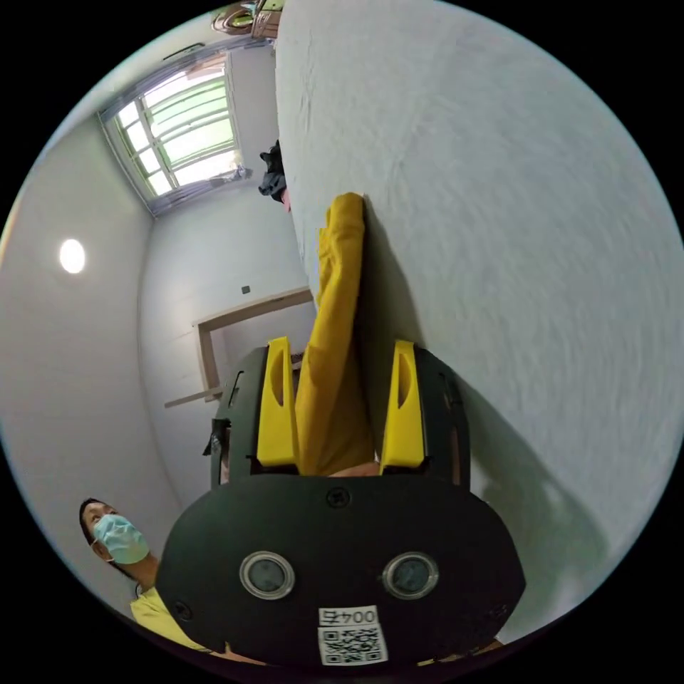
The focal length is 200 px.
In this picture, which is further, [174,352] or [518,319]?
[174,352]

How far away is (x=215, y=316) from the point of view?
9.347 ft

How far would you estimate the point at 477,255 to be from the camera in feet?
0.307

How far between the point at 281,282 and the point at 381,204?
3348 millimetres

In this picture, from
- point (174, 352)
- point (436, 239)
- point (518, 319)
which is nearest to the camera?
point (518, 319)

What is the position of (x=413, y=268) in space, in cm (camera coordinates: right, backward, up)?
(5.9, -15.7, 6.8)

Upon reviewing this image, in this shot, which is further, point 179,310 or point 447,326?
point 179,310

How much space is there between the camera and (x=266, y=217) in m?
3.295

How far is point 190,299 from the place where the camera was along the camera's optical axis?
2.908 metres

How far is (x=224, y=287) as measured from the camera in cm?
302.5

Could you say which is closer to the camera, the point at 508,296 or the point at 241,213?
the point at 508,296

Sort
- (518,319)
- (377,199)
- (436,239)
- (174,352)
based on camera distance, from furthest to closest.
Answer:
1. (174,352)
2. (377,199)
3. (436,239)
4. (518,319)

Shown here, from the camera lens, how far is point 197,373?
275.3 cm

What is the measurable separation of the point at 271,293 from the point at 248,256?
0.912m

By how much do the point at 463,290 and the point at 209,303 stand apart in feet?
12.485

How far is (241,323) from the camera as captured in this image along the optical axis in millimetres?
3382

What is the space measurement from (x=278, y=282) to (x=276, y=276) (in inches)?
5.15

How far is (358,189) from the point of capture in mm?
192

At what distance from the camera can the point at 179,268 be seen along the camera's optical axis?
2.934 m

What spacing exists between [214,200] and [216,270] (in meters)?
2.054

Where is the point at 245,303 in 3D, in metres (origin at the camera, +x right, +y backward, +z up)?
(-1.621, -2.990, 0.733)

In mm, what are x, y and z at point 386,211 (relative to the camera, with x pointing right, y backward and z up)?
(40, -161, 129)

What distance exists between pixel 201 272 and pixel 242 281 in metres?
0.937
